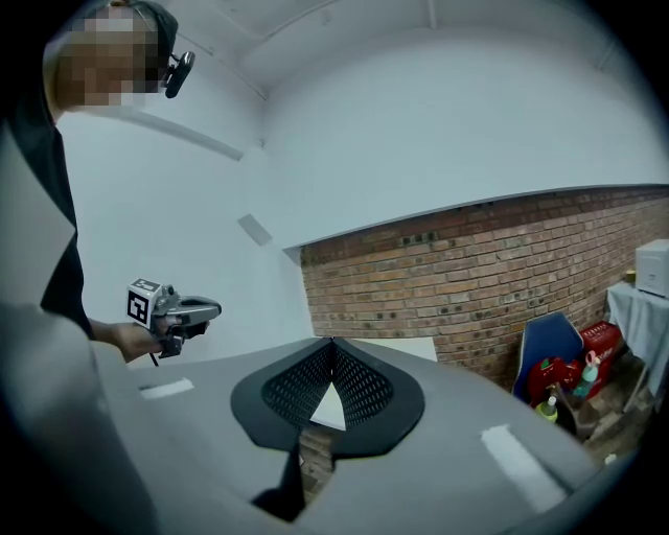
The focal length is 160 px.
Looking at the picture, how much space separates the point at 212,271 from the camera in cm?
71.4

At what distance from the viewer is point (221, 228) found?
78.3 cm

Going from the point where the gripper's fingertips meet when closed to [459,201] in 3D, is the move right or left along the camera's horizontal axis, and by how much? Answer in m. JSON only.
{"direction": "right", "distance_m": 0.560}

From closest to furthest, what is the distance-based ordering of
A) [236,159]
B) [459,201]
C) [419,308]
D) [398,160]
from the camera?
[459,201], [398,160], [419,308], [236,159]

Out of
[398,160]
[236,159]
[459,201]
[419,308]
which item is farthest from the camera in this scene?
[236,159]

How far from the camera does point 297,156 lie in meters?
0.91

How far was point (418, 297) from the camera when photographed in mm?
804

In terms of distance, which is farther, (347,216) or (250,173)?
(250,173)

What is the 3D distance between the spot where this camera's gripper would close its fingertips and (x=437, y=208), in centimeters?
75.4

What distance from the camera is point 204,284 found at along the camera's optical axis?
66.4cm

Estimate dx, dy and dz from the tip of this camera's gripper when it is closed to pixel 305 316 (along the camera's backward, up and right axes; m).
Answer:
(-0.991, -0.328, -0.204)

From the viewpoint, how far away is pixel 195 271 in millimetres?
639

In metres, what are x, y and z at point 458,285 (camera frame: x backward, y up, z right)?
(-0.708, -0.118, 0.654)

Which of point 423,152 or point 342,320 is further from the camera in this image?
point 342,320

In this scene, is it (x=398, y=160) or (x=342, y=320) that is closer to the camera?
(x=398, y=160)

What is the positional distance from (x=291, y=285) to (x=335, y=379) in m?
1.00

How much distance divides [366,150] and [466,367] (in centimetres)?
136.4

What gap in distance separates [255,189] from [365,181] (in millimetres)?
698

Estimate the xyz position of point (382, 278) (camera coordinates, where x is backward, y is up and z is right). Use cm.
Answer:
(-89.2, -8.7, 27.4)

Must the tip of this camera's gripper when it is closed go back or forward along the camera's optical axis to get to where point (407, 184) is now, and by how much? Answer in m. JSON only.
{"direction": "forward", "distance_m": 0.553}

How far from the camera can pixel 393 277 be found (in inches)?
33.99

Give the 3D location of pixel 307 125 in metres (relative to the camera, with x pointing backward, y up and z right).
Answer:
(-0.866, 0.938, -0.184)

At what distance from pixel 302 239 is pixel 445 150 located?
897 millimetres

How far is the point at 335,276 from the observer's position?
1024mm

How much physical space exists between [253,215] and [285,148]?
0.56 m

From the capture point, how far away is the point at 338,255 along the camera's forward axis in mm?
1008

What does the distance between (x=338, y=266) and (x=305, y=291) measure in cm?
32.0
